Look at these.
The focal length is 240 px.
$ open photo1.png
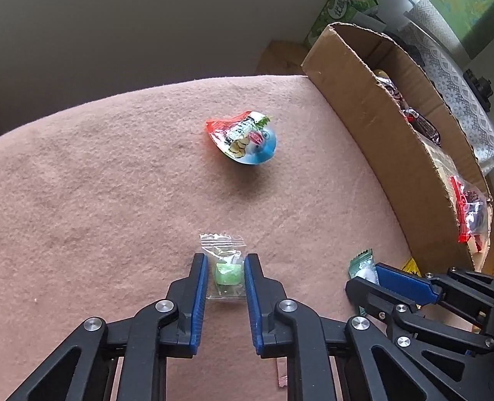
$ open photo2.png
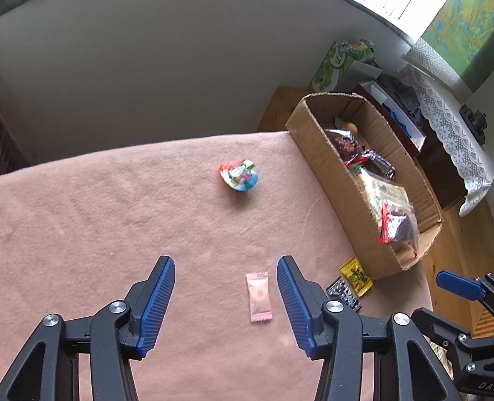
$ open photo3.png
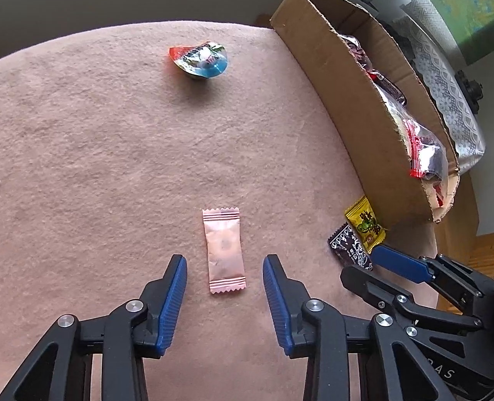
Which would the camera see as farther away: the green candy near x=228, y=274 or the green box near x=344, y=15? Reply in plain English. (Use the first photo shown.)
The green box sits farther back.

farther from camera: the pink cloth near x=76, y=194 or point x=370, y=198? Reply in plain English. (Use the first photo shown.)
I'd go with point x=370, y=198.

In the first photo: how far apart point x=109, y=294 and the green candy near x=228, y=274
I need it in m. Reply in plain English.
Around 0.064 meters, point to point.

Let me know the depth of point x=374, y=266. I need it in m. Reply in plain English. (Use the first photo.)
It's roughly 0.148 meters from the lens.

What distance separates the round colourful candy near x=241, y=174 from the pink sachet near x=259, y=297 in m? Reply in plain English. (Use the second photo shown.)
approx 0.132 meters

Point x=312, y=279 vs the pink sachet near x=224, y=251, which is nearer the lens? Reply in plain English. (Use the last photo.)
It looks like the pink sachet near x=224, y=251 is nearer.

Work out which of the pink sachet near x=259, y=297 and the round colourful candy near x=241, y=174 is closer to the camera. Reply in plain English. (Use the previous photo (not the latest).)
Looks like the pink sachet.

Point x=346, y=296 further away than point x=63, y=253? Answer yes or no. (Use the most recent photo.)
yes

